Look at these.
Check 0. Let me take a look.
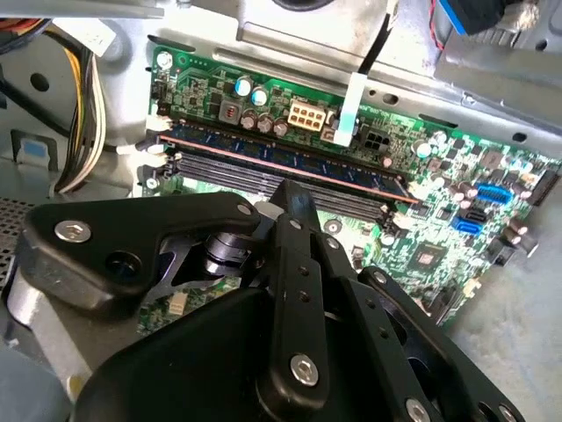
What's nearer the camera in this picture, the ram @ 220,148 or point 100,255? point 100,255
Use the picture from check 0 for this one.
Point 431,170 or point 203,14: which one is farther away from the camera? point 431,170
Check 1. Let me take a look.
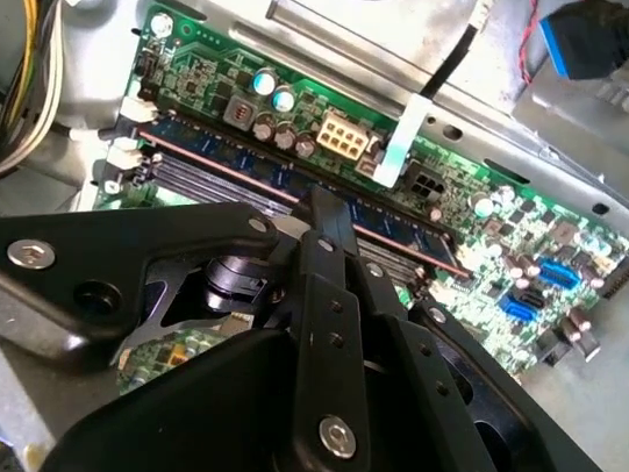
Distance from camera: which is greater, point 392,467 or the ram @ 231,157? the ram @ 231,157
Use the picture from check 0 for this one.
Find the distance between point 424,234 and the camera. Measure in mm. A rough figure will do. about 232 millimeters
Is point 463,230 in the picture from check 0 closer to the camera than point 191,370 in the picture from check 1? no
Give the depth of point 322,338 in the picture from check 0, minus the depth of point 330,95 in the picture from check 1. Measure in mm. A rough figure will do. -110 millimeters
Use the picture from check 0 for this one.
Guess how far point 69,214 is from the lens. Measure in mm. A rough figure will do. about 73 millimeters
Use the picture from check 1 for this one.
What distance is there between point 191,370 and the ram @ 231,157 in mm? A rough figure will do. about 107 millimeters
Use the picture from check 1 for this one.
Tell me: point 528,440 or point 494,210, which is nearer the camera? point 528,440
